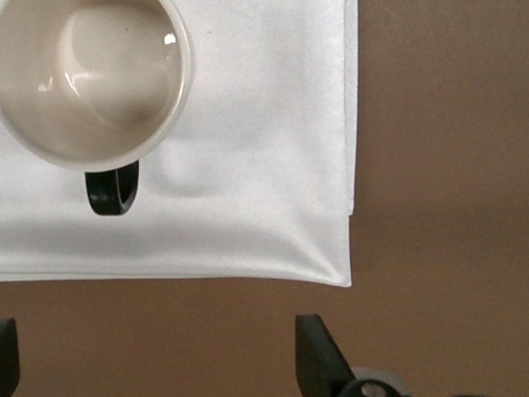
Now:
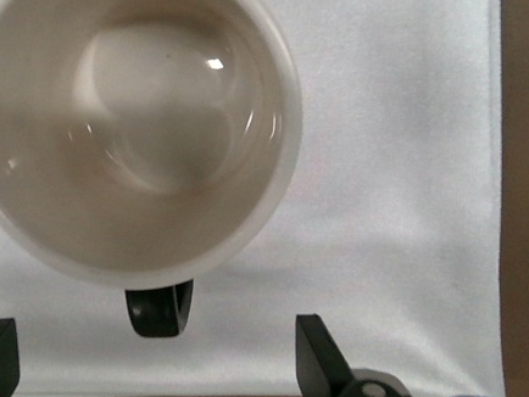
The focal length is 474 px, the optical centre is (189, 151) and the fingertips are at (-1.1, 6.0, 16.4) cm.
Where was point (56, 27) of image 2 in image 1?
[45, 8]
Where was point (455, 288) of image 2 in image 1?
[319, 200]
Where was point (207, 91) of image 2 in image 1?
[153, 56]
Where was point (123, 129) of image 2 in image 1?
[93, 81]
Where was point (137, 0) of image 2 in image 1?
out of view
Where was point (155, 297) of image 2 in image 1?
[106, 187]
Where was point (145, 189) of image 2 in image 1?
[106, 124]
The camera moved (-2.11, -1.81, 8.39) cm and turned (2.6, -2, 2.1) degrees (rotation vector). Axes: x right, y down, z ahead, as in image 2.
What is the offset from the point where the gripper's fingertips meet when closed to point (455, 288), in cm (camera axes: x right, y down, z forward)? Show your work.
Match in image 1: (319, 200)
Lens distortion: small
Without the rotation = (319, 200) rotated by (-2.6, 2, -2.1) degrees = (340, 217)
Parallax in x = 340 - 455 = -115 px
Pixels from centre = 340 - 189 = 151 px
Depth = (focal length * move right - pixels from centre * move ahead) / parallax = (474 * (-2.11) - 151 * 8.39) / (-115) = (-1000.14 - 1266.89) / (-115) = -2267.03 / (-115) = 19.7 cm
Right of the camera = (x - centre x) * depth / focal length = (455 - 189) * 19.7 / 474 = 11.1 cm
Down from the camera = (y - centre y) * depth / focal length = (288 - 151) * 19.7 / 474 = 5.7 cm
From the fingertips = (right, down, depth) - fingertips = (11.1, 5.7, 19.7) - (-1.1, 6.0, 16.4) = (12.2, -0.3, 3.3) cm
Between the fingers? no
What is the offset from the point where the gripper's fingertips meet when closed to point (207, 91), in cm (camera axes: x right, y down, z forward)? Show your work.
Match in image 1: (153, 56)
Lens distortion: small
Without the rotation = (153, 56) rotated by (-2.6, 2, -2.1) degrees = (167, 79)
Parallax in x = 167 - 207 = -40 px
Pixels from centre = 167 - 189 = -22 px
Depth = (focal length * move right - pixels from centre * move ahead) / parallax = (474 * (-2.11) - (-22) * 8.39) / (-40) = (-1000.14 - (-184.58)) / (-40) = -815.56 / (-40) = 20.4 cm
Right of the camera = (x - centre x) * depth / focal length = (207 - 189) * 20.4 / 474 = 0.8 cm
Down from the camera = (y - centre y) * depth / focal length = (91 - 151) * 20.4 / 474 = -2.6 cm
From the fingertips = (right, down, depth) - fingertips = (0.8, -2.6, 20.4) - (-1.1, 6.0, 16.4) = (1.9, -8.6, 4.0) cm
Between the fingers? no
